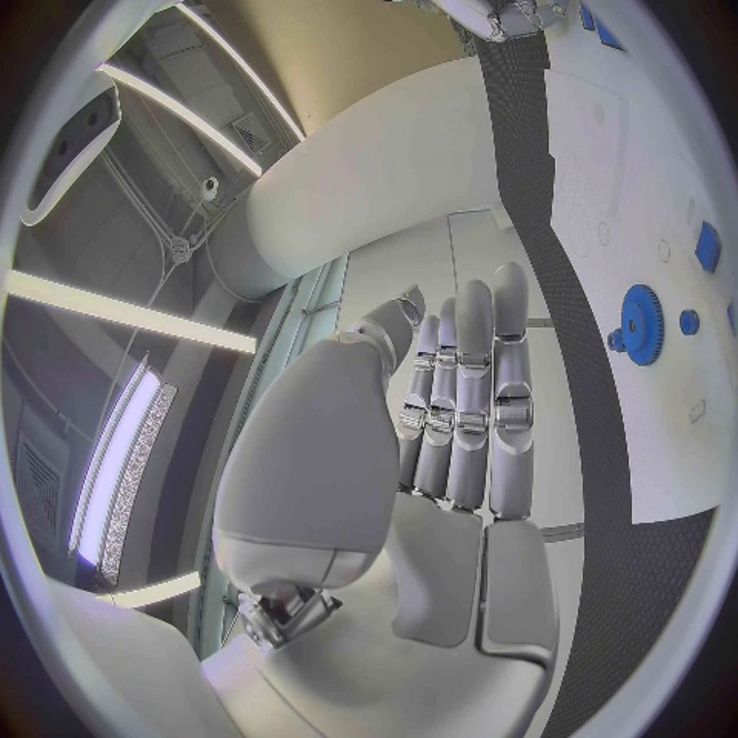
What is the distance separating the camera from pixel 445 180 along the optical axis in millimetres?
950

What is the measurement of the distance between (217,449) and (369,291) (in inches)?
57.66

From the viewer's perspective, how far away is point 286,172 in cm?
106.3

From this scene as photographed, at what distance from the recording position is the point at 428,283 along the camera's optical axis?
4.527 ft

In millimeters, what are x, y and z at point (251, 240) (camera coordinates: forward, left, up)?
(1333, 940, 813)

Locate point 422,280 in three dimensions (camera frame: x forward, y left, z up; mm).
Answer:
(1394, -353, 515)

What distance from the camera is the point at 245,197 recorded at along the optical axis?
1.247m

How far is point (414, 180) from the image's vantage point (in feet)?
3.236

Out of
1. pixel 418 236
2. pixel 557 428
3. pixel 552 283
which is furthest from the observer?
pixel 418 236

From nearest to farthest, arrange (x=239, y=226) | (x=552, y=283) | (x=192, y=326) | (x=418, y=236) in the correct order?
(x=552, y=283)
(x=192, y=326)
(x=239, y=226)
(x=418, y=236)

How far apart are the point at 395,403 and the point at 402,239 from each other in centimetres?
127.1

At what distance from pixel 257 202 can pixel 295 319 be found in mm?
901

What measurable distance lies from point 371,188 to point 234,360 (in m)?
1.504

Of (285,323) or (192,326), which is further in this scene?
(285,323)

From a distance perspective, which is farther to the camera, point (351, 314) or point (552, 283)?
point (351, 314)

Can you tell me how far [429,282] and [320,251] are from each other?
82.3cm

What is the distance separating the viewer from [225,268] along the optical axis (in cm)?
148.8

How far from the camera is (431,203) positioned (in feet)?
3.536

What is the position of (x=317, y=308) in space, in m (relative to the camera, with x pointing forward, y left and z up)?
(1.897, 0.522, 0.479)

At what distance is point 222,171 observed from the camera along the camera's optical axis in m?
1.698

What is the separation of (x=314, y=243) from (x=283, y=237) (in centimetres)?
23.5

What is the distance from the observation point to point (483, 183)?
90.1 centimetres
